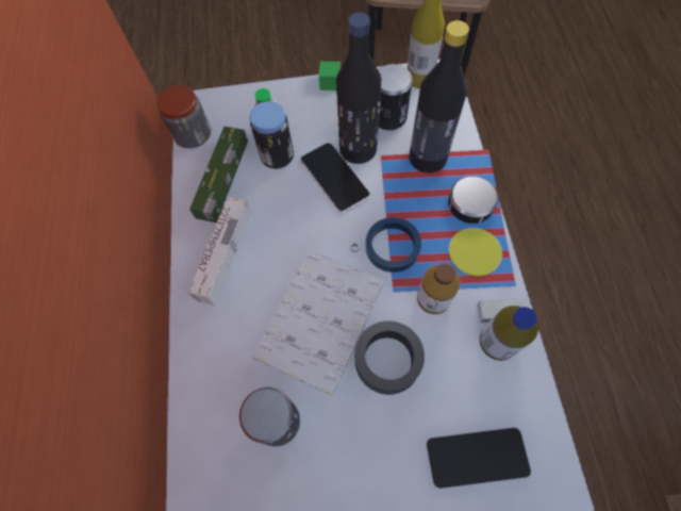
Q: From this vantage point, how far off is the bottle located at (509, 332) in centimeters? Roughly is fine. Answer in a sentence.
A: I'd estimate 69 cm.
Q: How much deeper does the jar located at (271, 134) sit in the image than the can located at (269, 417) in centimeters? Roughly is fine. Tell me briefly.
A: Approximately 20 cm.
Q: Looking at this photo, is point (33, 138) farther from the camera than point (184, 98)? Write 1 for yes and 0 for no.
A: 0
Q: Measure the bottle located at (509, 332) to the can located at (269, 417), straight line. [centimeters] Roughly is fine. Tell me briefly.
A: About 36 cm, straight-line.
